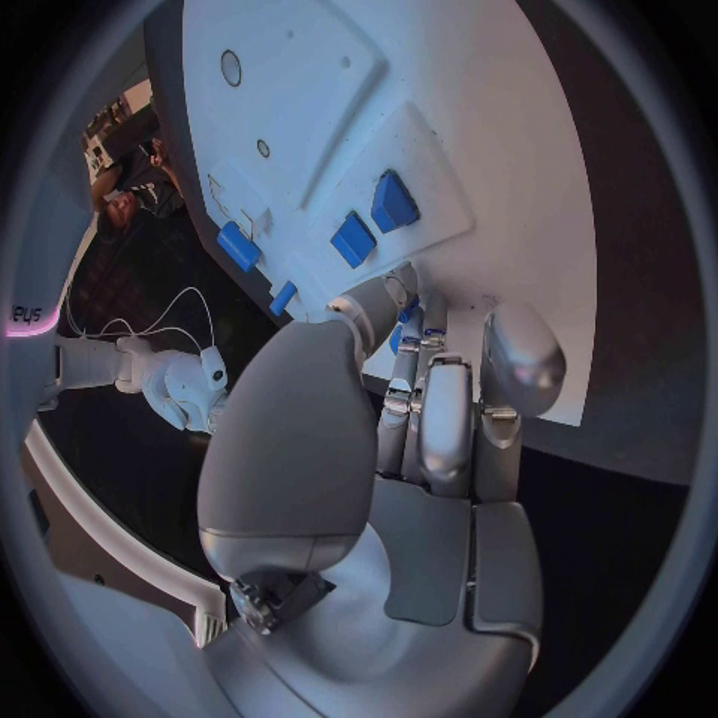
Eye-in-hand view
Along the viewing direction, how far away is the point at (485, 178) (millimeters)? 63 mm
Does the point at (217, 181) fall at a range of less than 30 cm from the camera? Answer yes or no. yes
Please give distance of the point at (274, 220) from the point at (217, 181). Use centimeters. 7.2 cm
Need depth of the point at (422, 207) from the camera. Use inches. 3.3 in
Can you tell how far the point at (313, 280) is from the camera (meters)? 0.223 m
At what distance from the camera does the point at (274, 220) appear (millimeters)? 177 mm
